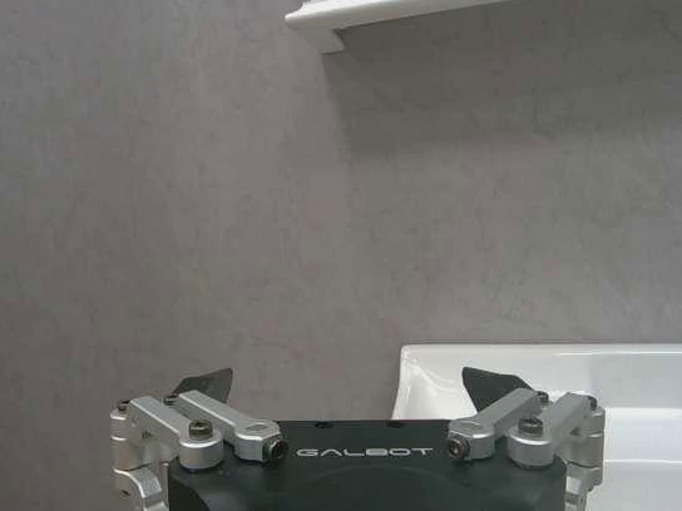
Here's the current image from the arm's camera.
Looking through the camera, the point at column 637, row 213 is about 53.7 centimetres away.
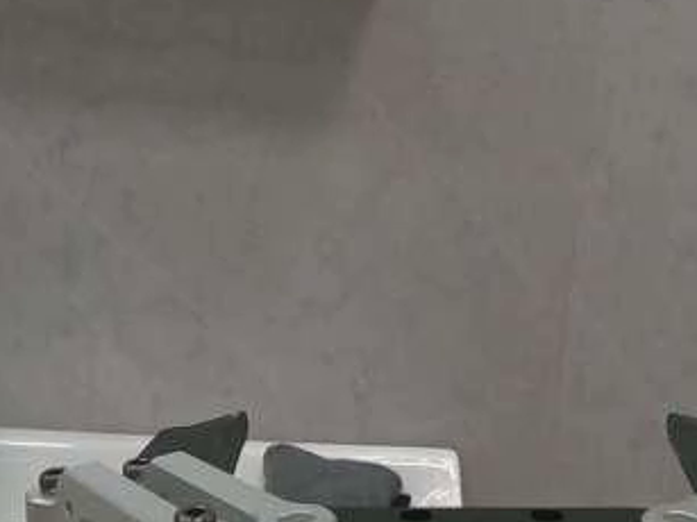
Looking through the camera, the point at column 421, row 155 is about 68.3 centimetres away.
